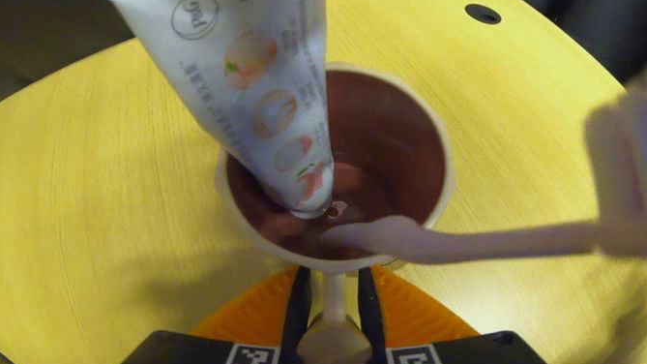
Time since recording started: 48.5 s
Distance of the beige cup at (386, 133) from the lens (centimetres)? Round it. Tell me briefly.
The camera is 15 cm from the beige cup at (386, 133).
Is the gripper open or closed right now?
Mostly closed
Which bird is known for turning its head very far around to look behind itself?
The owl
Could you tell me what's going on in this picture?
A gripper is at a cup on a yellow table, with a printed white tube and a pinkish long-handled item resting in the cup.
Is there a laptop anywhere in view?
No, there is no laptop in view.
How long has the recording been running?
48.5 seconds
